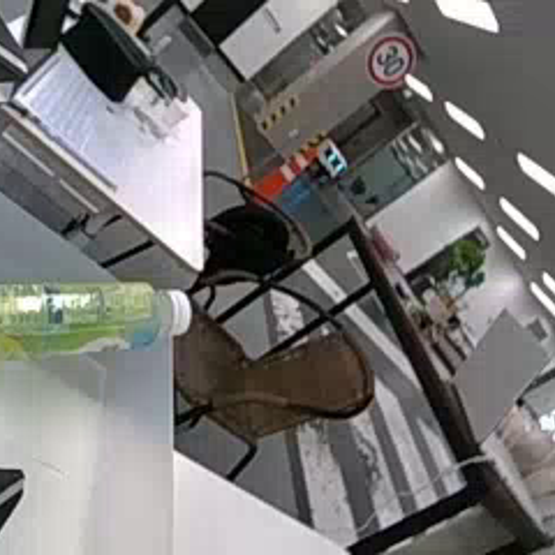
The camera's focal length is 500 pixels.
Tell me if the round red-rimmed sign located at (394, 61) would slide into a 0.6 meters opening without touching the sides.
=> Yes.
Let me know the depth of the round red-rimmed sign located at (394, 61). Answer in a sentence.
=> The camera sees the round red-rimmed sign located at (394, 61) at a depth of 443.9 centimeters.
